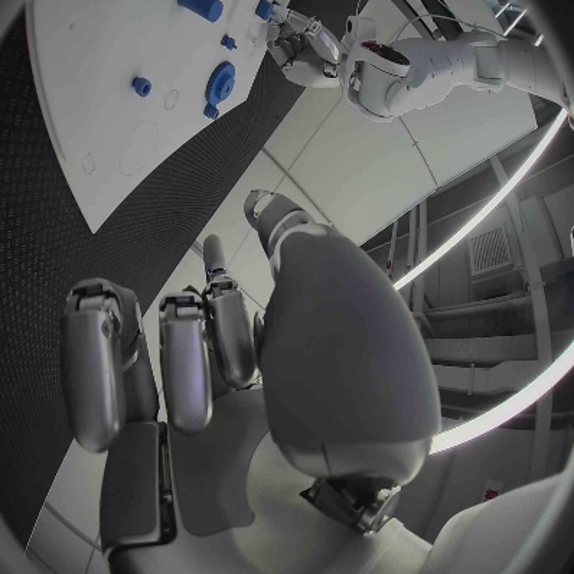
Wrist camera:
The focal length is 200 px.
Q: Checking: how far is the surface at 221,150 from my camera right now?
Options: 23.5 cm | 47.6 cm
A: 47.6 cm
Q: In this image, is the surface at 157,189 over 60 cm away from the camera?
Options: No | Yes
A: No
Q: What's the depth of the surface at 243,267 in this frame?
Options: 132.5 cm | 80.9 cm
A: 132.5 cm
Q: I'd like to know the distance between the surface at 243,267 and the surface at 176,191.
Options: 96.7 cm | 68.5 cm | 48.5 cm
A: 96.7 cm
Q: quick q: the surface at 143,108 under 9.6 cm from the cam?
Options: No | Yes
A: No
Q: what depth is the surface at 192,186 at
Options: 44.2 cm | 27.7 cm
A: 44.2 cm
